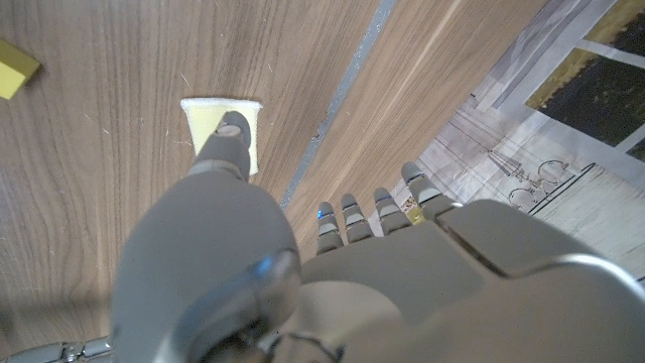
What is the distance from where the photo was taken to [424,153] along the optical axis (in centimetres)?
48.0

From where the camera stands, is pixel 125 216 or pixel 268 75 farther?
pixel 125 216

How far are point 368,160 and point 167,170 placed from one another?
32.6 cm

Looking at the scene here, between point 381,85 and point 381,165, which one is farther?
point 381,165

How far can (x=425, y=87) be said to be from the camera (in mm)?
368

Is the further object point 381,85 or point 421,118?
point 421,118

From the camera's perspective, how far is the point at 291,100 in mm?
292

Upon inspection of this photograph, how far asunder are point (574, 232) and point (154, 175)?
550mm

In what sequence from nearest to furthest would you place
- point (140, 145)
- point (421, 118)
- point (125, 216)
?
1. point (140, 145)
2. point (125, 216)
3. point (421, 118)

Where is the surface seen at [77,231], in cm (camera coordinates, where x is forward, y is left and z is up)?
(29.3, 31.4, -5.3)

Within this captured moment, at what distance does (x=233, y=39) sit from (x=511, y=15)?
40.8 centimetres

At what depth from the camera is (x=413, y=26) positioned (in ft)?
0.957

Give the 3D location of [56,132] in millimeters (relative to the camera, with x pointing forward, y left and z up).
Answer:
(218, 253, 49)

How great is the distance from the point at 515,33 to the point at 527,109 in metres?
0.121

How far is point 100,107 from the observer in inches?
8.59

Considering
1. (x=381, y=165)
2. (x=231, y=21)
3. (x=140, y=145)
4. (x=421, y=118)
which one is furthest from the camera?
(x=381, y=165)

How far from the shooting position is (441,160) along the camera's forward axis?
448 mm

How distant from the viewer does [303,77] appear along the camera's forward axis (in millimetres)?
278

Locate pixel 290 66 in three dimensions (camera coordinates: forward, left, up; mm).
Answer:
(264, 32, 131)

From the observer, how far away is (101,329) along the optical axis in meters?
0.449

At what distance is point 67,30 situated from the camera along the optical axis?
178 millimetres

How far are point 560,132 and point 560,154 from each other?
1.15 inches

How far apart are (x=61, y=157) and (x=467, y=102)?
594 millimetres
